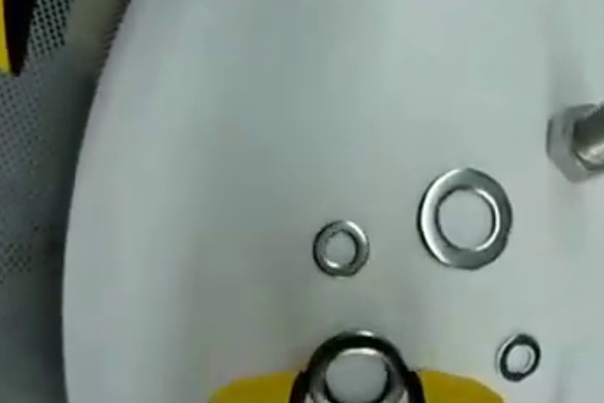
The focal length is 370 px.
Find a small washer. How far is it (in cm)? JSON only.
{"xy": [340, 228], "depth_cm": 12.9}
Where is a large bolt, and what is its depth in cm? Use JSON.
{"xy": [590, 134], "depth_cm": 10.8}
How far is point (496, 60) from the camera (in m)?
0.14
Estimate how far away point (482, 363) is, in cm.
12.3
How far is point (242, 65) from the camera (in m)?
0.14
